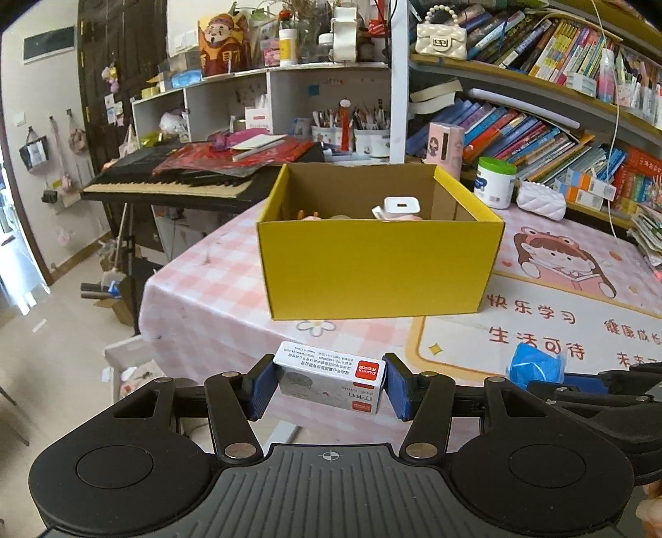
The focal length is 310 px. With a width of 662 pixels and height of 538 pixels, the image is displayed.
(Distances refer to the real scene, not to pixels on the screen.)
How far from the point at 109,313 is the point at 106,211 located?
1.108 m

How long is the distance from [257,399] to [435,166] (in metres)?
0.441

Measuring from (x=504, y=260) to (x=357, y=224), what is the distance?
0.991 feet

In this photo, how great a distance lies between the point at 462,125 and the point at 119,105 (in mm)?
1942

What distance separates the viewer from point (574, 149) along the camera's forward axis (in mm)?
556

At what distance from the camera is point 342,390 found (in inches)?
5.25

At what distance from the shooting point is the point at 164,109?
1.116m

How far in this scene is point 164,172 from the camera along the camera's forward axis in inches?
31.48

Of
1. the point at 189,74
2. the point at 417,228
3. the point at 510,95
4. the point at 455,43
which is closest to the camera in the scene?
the point at 417,228

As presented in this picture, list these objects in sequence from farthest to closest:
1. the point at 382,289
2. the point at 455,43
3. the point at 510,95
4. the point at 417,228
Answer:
the point at 510,95, the point at 455,43, the point at 382,289, the point at 417,228

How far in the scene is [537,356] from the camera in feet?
0.607

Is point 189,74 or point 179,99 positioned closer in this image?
point 189,74

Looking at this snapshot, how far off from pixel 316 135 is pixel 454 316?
0.844 metres

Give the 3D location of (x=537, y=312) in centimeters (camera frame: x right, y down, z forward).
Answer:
(26.4, 3.4, 33.4)

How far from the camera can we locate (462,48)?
505 mm

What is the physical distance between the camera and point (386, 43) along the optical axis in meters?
0.561

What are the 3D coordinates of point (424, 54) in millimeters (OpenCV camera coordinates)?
(216, -545, 553)

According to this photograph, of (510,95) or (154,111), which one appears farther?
(154,111)

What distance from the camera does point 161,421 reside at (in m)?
0.066

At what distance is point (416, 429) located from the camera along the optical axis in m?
0.069

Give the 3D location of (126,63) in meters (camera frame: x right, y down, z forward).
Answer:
(-1.216, -1.308, 1.148)

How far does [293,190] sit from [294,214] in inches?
1.53

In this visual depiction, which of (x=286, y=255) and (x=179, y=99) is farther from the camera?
(x=179, y=99)
